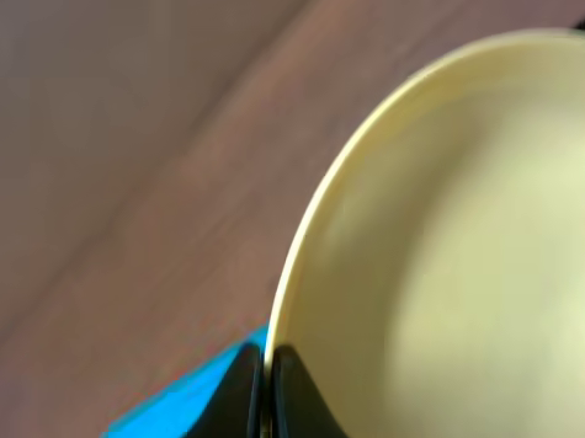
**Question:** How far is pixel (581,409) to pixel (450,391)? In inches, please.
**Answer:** 1.7 in

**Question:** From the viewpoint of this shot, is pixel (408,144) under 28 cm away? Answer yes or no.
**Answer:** Yes

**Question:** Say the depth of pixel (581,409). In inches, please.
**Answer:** 5.1 in

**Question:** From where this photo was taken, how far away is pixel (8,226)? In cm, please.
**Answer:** 50.7 cm

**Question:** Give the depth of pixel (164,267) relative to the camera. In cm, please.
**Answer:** 45.0 cm

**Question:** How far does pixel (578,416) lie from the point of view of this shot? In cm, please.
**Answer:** 12.8 cm

